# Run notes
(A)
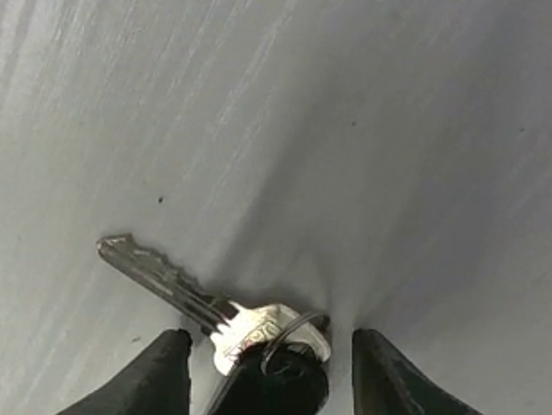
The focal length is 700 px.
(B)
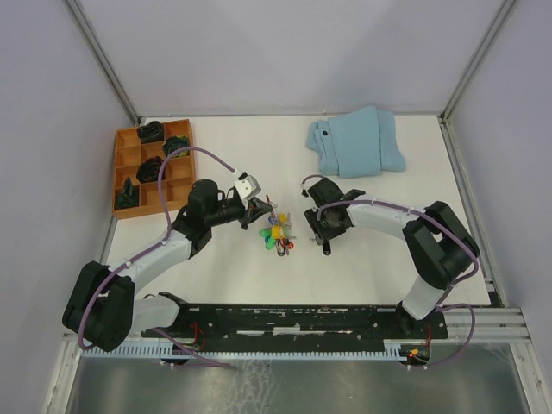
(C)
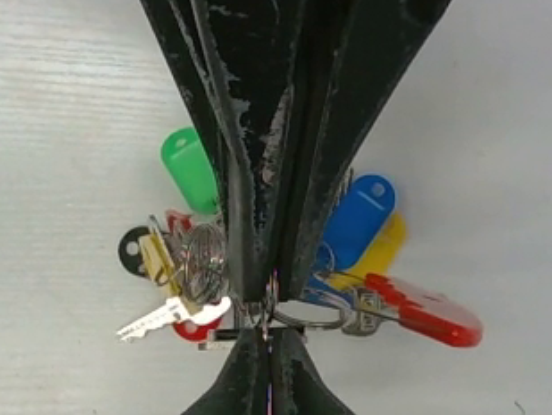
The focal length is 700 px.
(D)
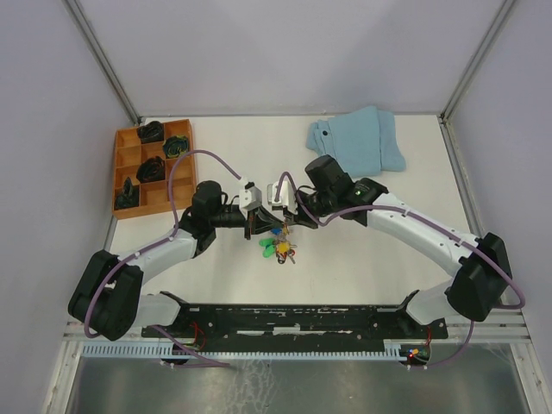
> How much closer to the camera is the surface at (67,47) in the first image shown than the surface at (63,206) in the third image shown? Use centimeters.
18.2 cm.
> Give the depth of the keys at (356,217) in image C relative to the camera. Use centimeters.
30.3 cm.
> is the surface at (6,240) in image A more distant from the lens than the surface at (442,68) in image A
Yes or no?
Yes.
